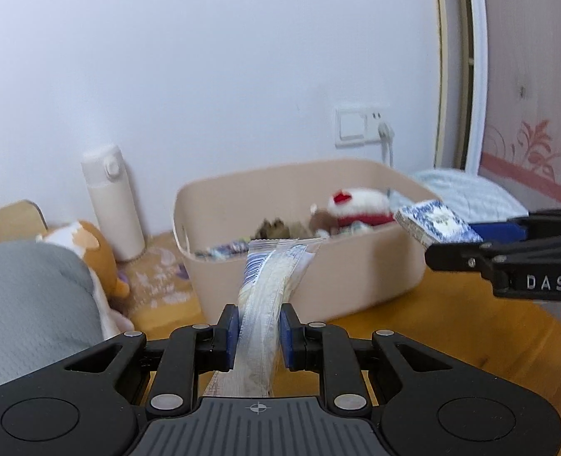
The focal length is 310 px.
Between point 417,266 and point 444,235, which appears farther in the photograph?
point 417,266

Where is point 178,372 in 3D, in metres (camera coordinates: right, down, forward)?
(-0.025, 0.037, 0.070)

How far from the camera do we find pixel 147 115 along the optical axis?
440 millimetres

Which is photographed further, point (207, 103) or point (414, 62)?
point (414, 62)

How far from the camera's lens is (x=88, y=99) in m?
0.380

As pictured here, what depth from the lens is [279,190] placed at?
1.494 feet

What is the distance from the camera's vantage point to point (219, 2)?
1.342ft

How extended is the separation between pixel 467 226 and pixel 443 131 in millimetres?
731

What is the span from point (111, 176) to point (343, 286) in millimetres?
334

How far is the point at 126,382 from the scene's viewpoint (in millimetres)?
67

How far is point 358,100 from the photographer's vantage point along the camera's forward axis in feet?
2.061

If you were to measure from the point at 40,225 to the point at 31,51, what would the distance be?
27.2 centimetres

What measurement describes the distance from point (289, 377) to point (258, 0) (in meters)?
0.565

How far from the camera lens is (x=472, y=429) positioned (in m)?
0.045

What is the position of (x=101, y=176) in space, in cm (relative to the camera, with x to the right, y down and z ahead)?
(-24.7, -7.4, 38.0)

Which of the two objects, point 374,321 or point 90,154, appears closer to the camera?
point 374,321

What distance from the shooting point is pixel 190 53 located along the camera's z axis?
0.430 metres

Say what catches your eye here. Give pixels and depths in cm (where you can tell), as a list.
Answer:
- orange plush (92,251): 32.4 cm
- beige container (343,297): 31.5 cm
- grey cushion (1,310): 16.1 cm
- tissue pack (432,226): 20.4 cm
- clear plastic snack packet (268,285)
- white bottle (111,201): 40.3 cm
